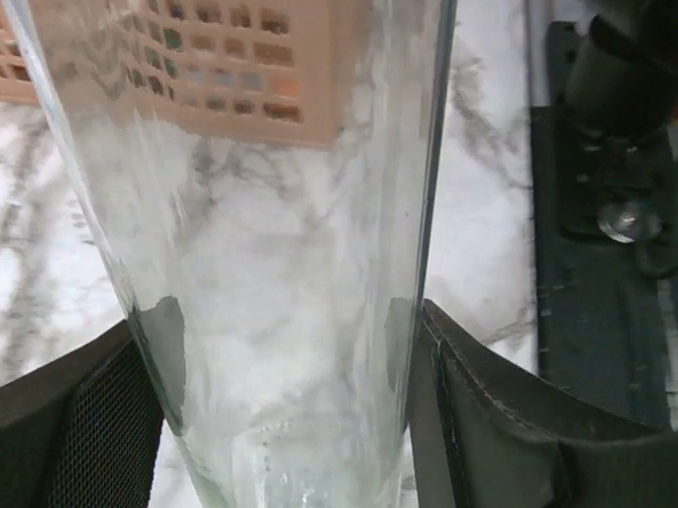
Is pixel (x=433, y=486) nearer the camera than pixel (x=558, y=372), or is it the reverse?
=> Pixel (x=433, y=486).
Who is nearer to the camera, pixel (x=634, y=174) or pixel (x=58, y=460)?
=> Pixel (x=58, y=460).
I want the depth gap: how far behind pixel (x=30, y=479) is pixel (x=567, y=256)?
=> 25.0 cm.
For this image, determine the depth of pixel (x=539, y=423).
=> 7.3 cm.
